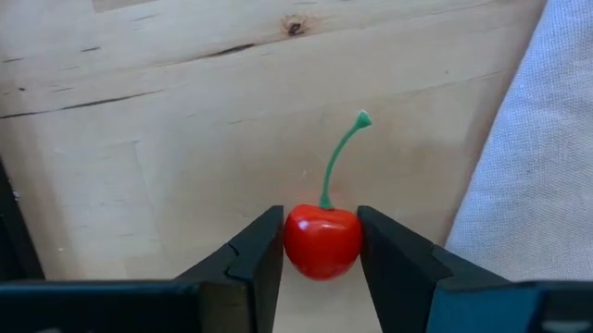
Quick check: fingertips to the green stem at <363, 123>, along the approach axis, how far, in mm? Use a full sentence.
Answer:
For the fingertips to be even with the green stem at <363, 123>, the arm must advance 8 millimeters.
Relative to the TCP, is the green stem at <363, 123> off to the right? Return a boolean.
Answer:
True
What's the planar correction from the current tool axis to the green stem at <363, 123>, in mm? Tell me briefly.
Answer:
Go 13 millimeters to the right and 35 millimeters up.
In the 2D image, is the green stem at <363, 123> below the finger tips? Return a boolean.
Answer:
False.
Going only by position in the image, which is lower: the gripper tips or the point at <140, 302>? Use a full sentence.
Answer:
In the image, the point at <140, 302> appears lower than the gripper tips.
